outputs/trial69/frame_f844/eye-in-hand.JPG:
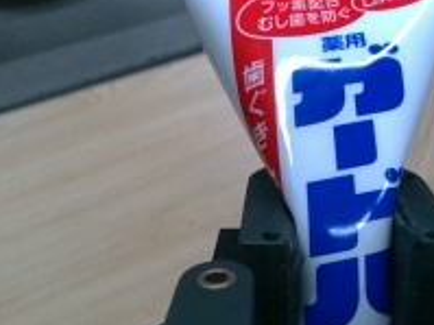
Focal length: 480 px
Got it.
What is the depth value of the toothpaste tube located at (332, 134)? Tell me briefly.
Depth: 8.3 cm.
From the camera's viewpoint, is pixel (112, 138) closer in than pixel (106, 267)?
no
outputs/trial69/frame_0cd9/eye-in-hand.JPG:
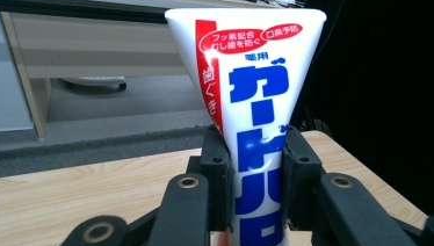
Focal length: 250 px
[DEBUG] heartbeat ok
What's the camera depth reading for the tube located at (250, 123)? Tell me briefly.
Depth: 8.5 cm.
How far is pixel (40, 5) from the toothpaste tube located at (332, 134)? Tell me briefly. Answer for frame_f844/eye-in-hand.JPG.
It comes to 194.4 cm.
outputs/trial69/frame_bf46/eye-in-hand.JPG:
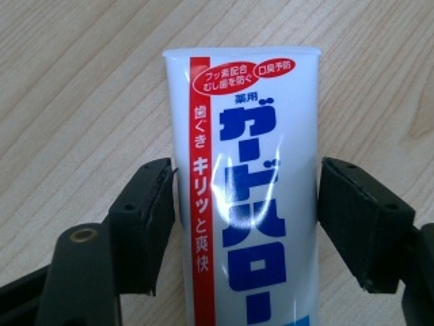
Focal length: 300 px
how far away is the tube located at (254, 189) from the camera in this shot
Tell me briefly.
The tube located at (254, 189) sits about 9.4 cm away.
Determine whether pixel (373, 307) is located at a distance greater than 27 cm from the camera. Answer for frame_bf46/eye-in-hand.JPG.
no
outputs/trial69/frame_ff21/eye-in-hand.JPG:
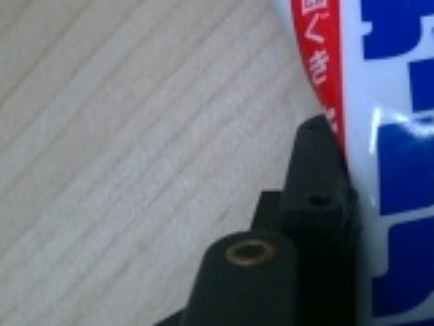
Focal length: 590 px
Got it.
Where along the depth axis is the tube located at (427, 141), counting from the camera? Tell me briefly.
About 7.9 cm.
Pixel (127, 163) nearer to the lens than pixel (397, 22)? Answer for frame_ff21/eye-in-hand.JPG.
no
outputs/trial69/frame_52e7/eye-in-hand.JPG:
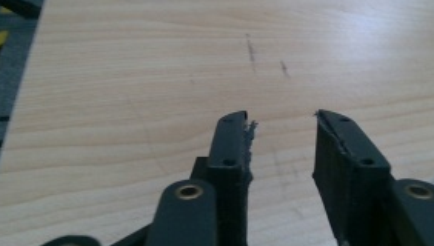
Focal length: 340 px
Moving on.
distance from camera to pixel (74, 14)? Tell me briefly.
Approximately 26.2 cm.
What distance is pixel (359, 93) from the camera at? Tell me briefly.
About 21.4 cm.
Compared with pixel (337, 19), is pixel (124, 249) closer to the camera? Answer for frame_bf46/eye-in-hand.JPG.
yes
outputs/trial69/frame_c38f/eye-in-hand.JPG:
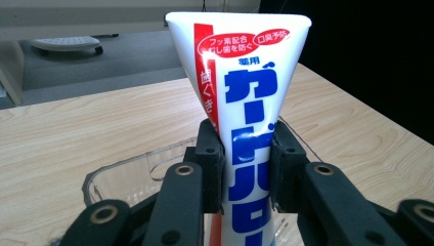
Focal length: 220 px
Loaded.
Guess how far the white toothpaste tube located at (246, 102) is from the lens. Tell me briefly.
The camera is 8.2 cm from the white toothpaste tube located at (246, 102).
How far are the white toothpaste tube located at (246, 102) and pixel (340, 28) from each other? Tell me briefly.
~101.3 cm
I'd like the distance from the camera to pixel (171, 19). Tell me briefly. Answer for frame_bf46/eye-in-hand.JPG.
Its depth is about 12.4 cm.
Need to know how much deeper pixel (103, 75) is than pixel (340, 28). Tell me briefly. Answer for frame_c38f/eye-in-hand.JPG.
About 56.8 cm further away.
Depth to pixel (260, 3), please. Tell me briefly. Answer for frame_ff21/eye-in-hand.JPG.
About 12.3 cm from the camera.
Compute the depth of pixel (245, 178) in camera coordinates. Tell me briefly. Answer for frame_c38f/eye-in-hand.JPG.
Roughly 8.6 cm.
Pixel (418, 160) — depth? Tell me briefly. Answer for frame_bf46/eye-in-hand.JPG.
I'd estimate 11.9 cm.
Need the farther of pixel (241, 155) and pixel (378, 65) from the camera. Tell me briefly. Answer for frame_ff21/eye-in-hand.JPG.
That would be pixel (241, 155).
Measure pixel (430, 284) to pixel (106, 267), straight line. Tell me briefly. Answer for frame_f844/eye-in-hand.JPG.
The distance is about 28.0 cm.
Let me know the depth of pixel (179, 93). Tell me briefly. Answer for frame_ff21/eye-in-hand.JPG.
Approximately 12.9 cm.
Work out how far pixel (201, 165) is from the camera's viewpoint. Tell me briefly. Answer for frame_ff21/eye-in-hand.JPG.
12.8 cm from the camera.
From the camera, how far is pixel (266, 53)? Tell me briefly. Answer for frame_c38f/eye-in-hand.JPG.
I'd say 8.1 cm.
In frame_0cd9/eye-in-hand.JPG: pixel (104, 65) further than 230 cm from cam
no
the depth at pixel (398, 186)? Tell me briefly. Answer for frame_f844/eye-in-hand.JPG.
The depth is 8.4 cm.
